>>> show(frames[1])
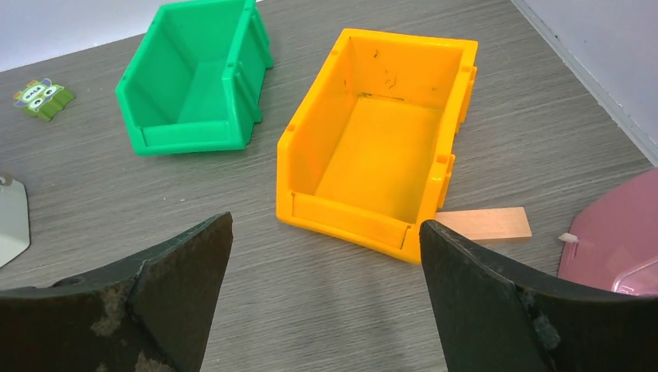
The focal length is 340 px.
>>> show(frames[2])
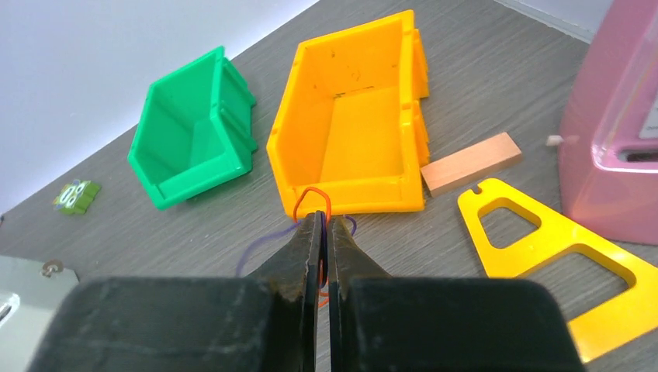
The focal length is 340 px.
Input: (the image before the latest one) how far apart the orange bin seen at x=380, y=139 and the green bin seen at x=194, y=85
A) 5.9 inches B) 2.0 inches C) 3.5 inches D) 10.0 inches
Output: D
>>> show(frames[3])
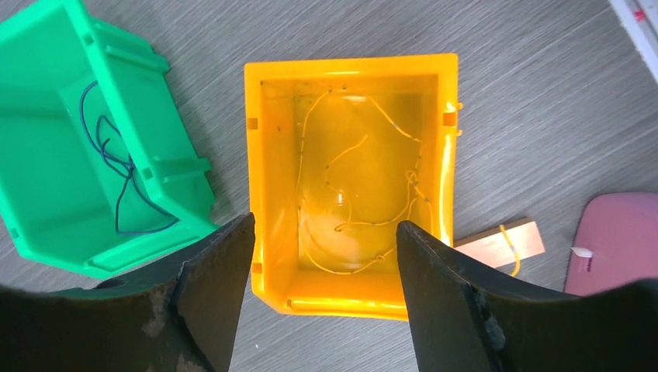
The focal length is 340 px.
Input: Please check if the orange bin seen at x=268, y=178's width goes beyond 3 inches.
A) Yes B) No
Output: A
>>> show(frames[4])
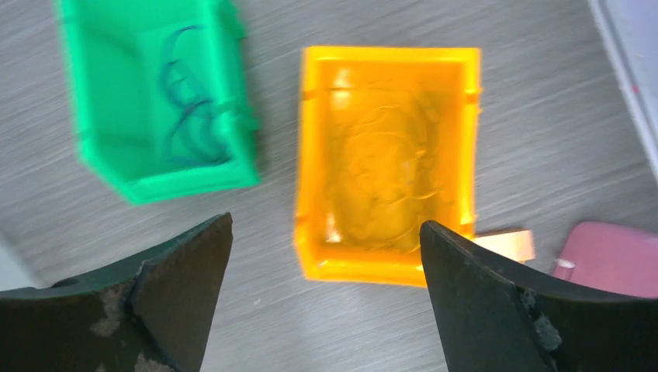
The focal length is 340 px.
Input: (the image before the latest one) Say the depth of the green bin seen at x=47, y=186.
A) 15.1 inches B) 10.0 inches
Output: B
